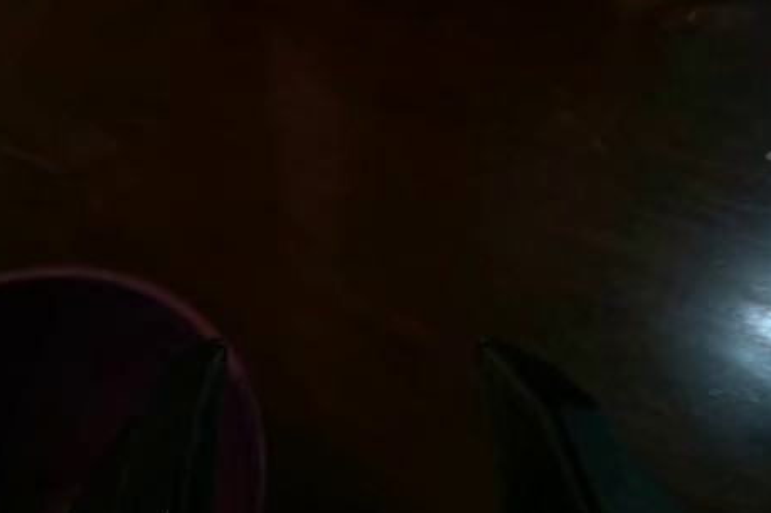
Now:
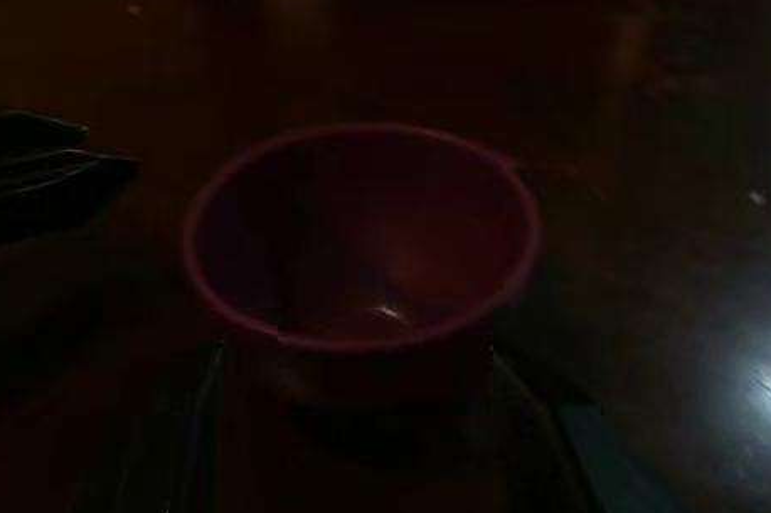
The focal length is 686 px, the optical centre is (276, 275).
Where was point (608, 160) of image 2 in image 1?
[612, 106]
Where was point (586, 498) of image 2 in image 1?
on the gripper
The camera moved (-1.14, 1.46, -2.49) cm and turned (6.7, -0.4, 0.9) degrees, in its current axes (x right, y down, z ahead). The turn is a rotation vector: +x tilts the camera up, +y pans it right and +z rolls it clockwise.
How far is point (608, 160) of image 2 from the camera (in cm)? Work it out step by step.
Match in image 1: (612, 106)
Lens distortion: small
Corrected for the turn = (612, 106) rotated by (-6.7, 0.4, -0.9) degrees = (608, 183)
Parallax in y = 183 - 160 = 23 px
Pixels from centre = 183 - 275 = -92 px
Depth = (focal length × move down - pixels from centre × move ahead) / parallax = (686 × 1.46 - (-92) × (-2.49)) / 23 = (1001.56 - 229.08) / 23 = 772.48 / 23 = 33.6 cm
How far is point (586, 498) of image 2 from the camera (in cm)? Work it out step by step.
Match in image 1: it moves with the camera, so can't triangulate
Depth ≈ 7.3 cm
